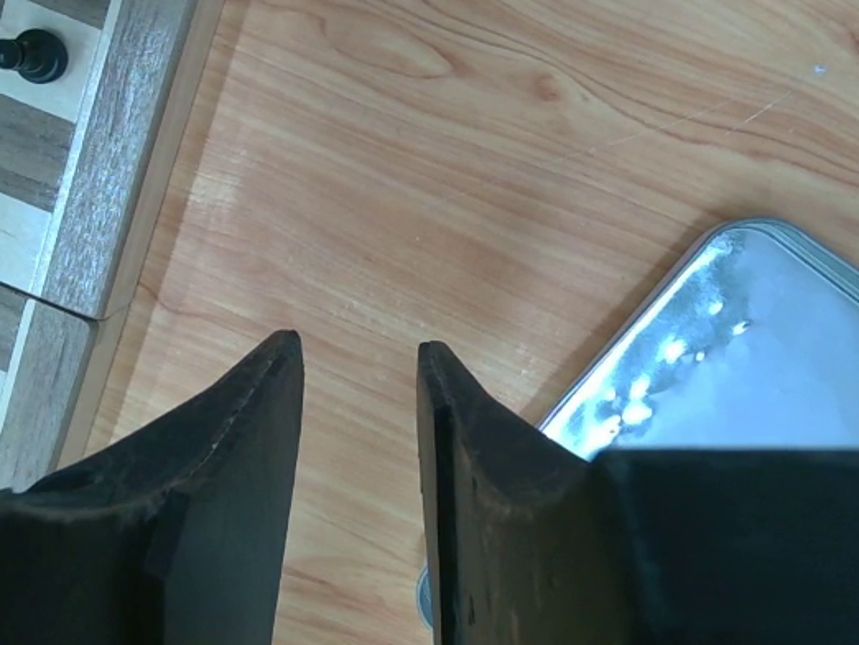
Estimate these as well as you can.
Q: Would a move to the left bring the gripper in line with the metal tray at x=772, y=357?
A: no
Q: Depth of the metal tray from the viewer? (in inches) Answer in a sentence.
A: The camera is separated from the metal tray by 9.3 inches.
